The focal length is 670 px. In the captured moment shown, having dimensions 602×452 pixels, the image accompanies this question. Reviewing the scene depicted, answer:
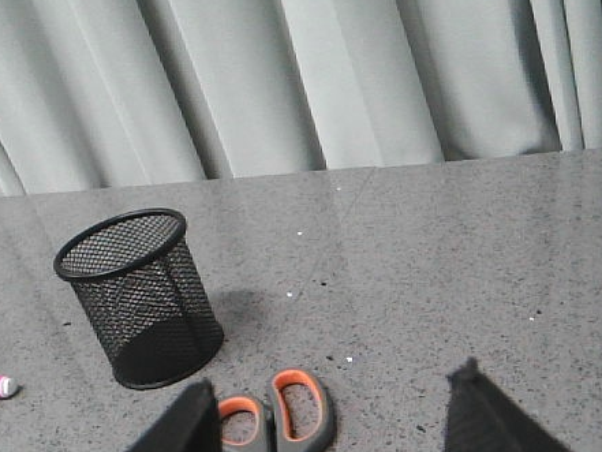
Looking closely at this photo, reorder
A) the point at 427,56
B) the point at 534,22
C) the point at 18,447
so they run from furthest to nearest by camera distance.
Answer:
the point at 427,56
the point at 534,22
the point at 18,447

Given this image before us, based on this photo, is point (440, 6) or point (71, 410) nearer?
point (71, 410)

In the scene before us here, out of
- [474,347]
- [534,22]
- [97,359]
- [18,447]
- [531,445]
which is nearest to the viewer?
[531,445]

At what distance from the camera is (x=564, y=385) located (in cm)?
36.3

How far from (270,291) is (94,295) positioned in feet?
0.486

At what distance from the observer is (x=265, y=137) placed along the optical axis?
28.90 inches

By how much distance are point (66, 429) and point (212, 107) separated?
1.291 ft

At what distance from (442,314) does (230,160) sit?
0.391m

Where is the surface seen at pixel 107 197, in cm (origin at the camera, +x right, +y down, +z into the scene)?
(-23.4, -3.4, 82.8)

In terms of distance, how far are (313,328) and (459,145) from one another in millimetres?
311

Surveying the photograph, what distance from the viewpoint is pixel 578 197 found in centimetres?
53.8

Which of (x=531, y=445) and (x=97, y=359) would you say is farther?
(x=97, y=359)

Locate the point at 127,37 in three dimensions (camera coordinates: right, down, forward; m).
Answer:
(-0.183, -0.199, 0.729)

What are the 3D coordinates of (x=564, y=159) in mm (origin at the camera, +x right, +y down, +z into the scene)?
(241, -61, 604)

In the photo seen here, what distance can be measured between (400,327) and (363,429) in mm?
93

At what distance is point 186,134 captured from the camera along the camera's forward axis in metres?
0.787

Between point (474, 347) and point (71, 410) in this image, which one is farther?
point (71, 410)

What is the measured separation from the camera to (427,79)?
668 millimetres

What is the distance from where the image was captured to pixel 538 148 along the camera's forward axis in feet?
2.133

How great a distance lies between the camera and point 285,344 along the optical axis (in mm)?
468

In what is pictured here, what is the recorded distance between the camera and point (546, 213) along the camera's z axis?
530 mm

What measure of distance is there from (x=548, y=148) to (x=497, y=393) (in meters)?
0.596

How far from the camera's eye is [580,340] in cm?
39.2
